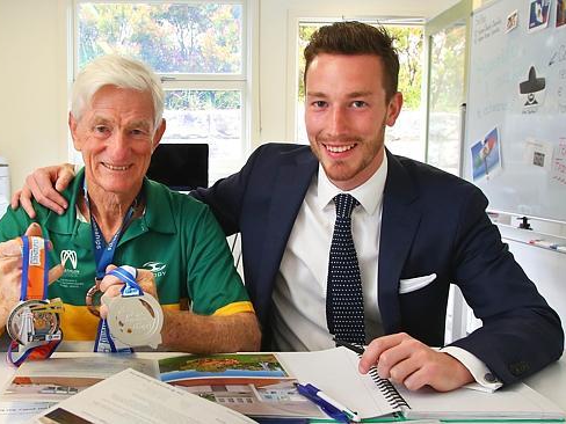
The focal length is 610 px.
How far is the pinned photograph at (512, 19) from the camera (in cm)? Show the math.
Opposite edges: (512, 11), (510, 30)
True span ≈ 8.3 cm
Span in pixels = √((512 - 510)² + (30 - 11)²) = 19 px
Depth = focal length × true span / span in pixels = 610 × 8.3 / 19 = 266.5 cm
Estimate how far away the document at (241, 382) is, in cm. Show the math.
Opposite edges: (158, 362), (326, 416)
True span ≈ 29.1 cm
Span in pixels = √((326 - 158)² + (416 - 362)²) = 176 px
Depth = focal length × true span / span in pixels = 610 × 29.1 / 176 = 100.9 cm
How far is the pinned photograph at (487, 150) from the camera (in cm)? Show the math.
Opposite edges: (495, 127), (474, 181)
True span ≈ 27.2 cm
Span in pixels = √((495 - 474)² + (181 - 127)²) = 58 px
Depth = focal length × true span / span in pixels = 610 × 27.2 / 58 = 286.1 cm
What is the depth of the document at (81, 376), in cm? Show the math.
Opposite edges: (9, 381), (157, 370)
True span ≈ 24.7 cm
Span in pixels = √((157 - 9)² + (381 - 370)²) = 148 px
Depth = focal length × true span / span in pixels = 610 × 24.7 / 148 = 101.8 cm
